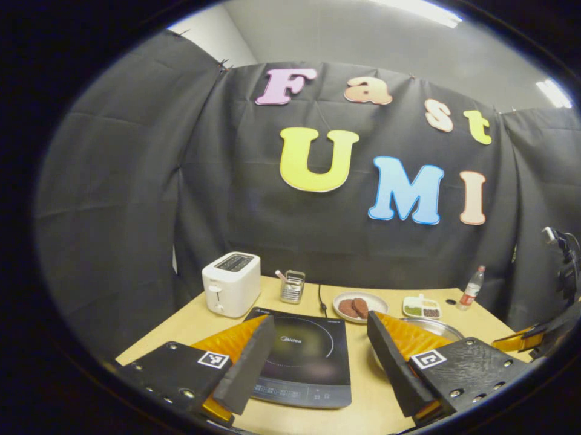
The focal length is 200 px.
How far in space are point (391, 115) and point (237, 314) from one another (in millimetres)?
1178

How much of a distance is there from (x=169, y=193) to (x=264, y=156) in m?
0.548

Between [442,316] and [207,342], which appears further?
[442,316]

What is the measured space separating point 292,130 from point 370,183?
0.475 m

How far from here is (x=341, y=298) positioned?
2.309 feet

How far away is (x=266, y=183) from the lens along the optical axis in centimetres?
89.3

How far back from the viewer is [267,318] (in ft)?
0.466

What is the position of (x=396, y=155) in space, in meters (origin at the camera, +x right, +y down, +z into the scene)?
(0.490, -0.344, 0.777)

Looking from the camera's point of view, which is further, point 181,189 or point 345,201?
point 181,189

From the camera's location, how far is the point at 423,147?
2.433ft

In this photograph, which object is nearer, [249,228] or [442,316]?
[442,316]

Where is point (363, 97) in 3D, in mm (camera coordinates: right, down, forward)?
(346, -723, 775)

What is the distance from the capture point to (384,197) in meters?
0.808

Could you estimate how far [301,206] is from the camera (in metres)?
0.879

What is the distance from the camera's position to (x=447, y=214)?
74.8 centimetres

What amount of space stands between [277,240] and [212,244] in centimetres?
35.6

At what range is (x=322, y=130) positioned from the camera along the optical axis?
83.0 centimetres

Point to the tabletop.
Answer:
[370, 410]
